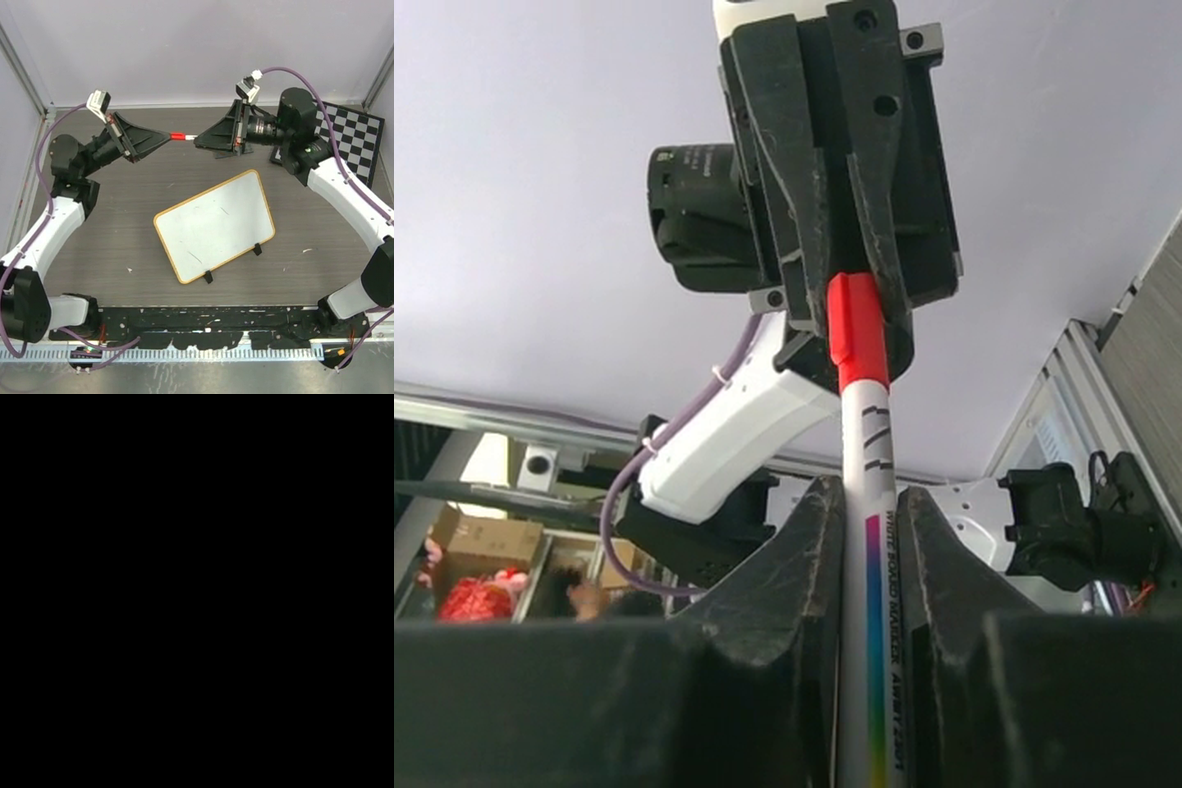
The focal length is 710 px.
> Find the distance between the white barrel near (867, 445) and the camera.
13.4 centimeters
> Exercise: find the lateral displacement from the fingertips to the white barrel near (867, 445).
left by 0.1 centimeters
